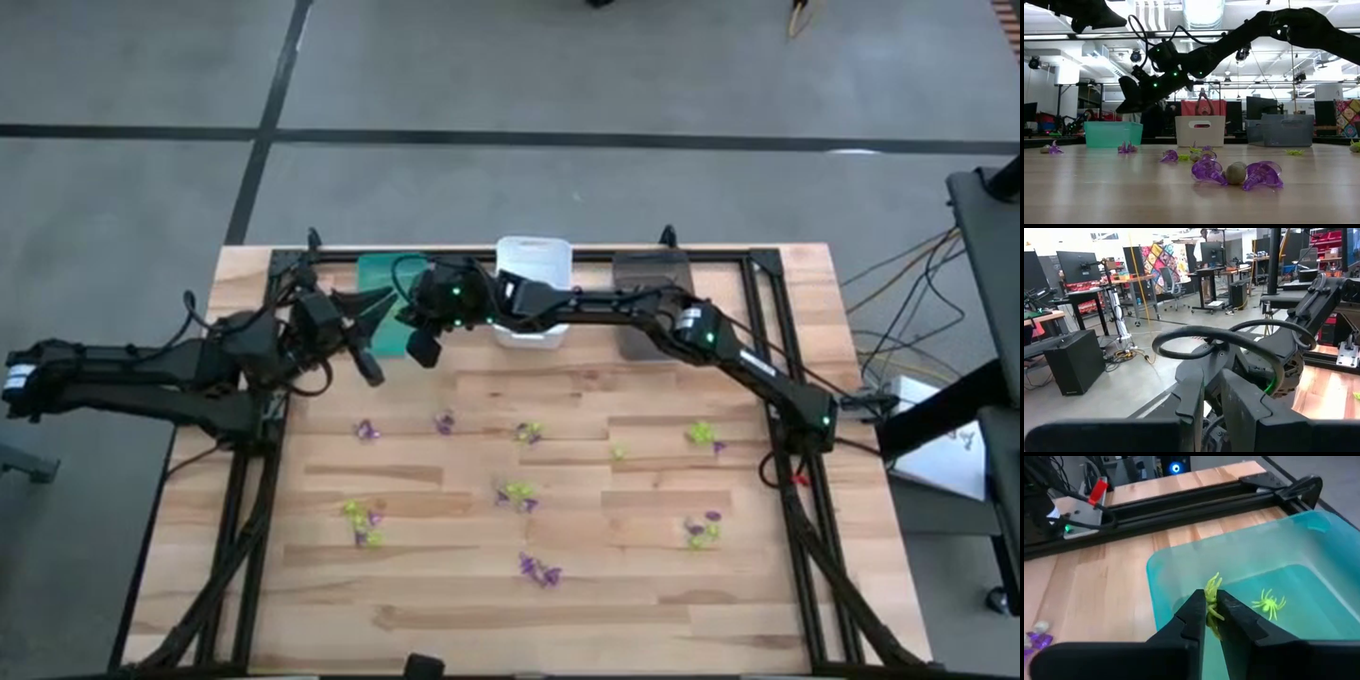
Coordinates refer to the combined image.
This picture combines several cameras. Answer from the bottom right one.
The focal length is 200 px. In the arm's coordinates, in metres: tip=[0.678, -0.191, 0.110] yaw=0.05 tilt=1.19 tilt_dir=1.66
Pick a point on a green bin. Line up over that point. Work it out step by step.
Green bin: at (1321, 562)
Spot straight below the gripper: (1218, 667)
Gap right in the image ≈ 0.123 m
Gap up in the image ≈ 0.101 m
Image right, in the arm's axes = (cos(yaw), sin(yaw)) = (cos(0.05), sin(0.05)) = (0.999, 0.050)
Image up, in the arm's axes = (-sin(yaw), cos(yaw)) = (-0.050, 0.999)
Move = gap right · image right + gap up · image up = 0.123 · (0.999, 0.050) + 0.101 · (-0.050, 0.999) = (0.118, 0.107) m
Target = tip + move = (0.678, -0.191) + (0.118, 0.107) = (0.796, -0.084) m
Distance to move = √(0.118² + 0.107²) = 0.159 m
Lined up already (within 0.02 m)? 0.159 ≥ 0.02, so no
